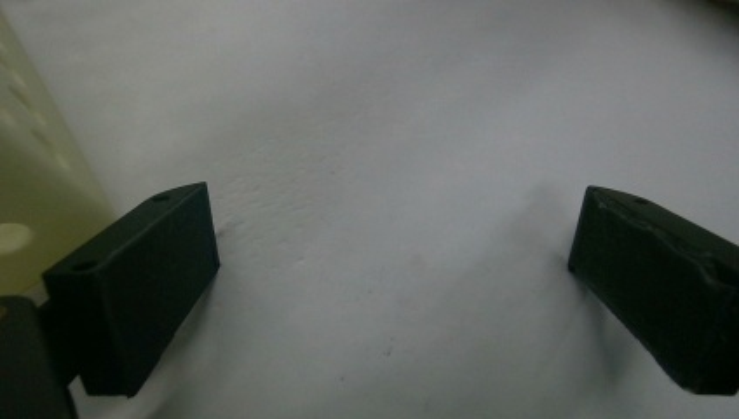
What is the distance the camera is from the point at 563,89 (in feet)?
0.421

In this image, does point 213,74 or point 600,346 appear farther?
point 213,74

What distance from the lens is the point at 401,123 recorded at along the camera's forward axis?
119mm

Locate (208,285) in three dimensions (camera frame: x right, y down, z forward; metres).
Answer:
(-0.041, 0.019, 0.096)

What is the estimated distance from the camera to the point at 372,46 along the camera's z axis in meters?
0.132

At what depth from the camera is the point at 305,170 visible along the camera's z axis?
0.111 meters

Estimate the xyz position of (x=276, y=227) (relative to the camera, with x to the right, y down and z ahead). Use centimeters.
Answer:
(-2.6, 0.5, 10.3)

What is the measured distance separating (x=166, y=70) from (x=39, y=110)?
3.8 cm

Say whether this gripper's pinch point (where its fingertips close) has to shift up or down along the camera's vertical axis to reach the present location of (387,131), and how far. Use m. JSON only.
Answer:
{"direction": "up", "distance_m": 0.026}

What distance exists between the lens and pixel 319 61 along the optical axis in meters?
0.128

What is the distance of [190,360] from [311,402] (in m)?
0.030

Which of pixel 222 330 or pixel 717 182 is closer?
pixel 222 330

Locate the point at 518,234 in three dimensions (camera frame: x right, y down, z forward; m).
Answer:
(0.041, 0.007, 0.105)

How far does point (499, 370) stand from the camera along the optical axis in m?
0.090

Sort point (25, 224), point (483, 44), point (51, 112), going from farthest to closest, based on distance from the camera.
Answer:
1. point (483, 44)
2. point (51, 112)
3. point (25, 224)

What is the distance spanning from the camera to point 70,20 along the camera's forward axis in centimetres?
13.1

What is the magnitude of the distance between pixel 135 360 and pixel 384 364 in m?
0.052

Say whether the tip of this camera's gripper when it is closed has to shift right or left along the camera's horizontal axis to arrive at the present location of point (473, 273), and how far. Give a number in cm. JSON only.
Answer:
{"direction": "right", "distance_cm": 1.8}

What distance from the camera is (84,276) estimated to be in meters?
0.054

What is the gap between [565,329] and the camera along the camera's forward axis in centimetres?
9.5

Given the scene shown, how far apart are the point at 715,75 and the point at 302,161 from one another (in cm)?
14.9

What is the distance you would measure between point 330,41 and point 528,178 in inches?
3.21

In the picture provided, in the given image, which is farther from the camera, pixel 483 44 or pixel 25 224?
pixel 483 44

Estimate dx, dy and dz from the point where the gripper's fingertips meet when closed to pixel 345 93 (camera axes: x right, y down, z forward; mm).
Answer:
(-18, -40, 12)

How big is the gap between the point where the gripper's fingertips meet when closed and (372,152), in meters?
0.021

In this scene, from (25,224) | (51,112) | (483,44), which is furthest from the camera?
(483,44)

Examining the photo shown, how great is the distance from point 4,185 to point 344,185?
7.2 cm
